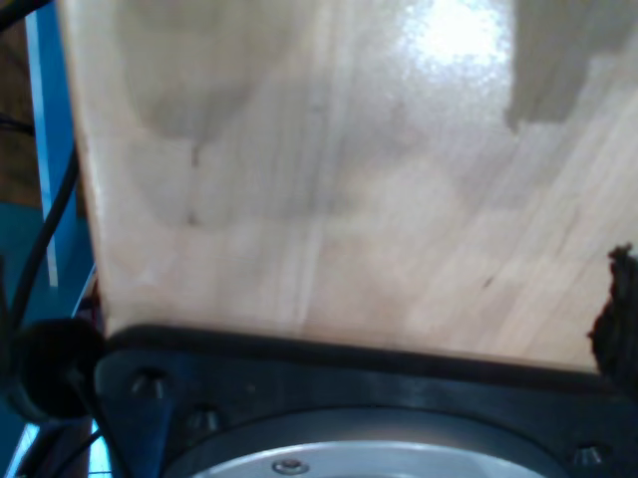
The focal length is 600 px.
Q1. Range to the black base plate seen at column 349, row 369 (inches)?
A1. The black base plate seen at column 349, row 369 sits about 5.6 inches away.

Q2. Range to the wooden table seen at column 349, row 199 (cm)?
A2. Around 11.7 centimetres.

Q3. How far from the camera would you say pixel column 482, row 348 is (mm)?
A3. I'd say 147 millimetres.

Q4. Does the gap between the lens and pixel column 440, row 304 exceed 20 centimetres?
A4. No

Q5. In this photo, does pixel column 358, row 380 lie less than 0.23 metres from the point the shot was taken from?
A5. Yes

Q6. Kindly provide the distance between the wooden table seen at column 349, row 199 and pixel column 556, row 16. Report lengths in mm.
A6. They're about 46 millimetres apart.

